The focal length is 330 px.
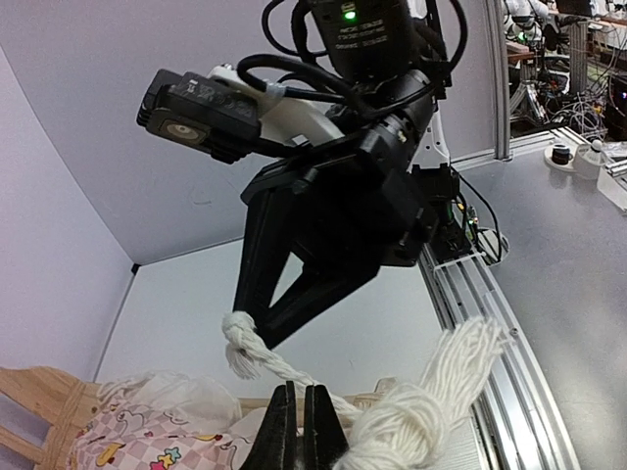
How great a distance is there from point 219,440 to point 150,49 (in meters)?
0.683

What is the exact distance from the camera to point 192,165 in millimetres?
734

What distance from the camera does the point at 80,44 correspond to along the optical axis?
0.534 metres

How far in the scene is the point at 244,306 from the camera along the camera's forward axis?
14.8cm

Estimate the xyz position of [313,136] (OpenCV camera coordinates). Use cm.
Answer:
(0.5, -4.5, 15.6)

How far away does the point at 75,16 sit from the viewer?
49.3 centimetres

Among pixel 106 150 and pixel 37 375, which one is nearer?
pixel 37 375

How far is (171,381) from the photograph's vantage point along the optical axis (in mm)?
416

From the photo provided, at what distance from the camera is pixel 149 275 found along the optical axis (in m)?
0.824

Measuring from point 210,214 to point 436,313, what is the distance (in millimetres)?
576

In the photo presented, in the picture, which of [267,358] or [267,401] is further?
[267,401]

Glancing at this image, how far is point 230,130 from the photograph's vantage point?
0.435 ft

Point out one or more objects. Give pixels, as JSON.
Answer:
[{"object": "white twisted tie string", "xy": [257, 357]}, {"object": "yarn tassel", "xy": [431, 397]}]

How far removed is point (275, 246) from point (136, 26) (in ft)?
2.151

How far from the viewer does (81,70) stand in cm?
56.8

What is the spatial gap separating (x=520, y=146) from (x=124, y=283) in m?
1.143

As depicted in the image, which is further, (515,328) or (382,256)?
(515,328)

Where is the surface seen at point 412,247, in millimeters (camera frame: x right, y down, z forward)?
(52, 9, 154)
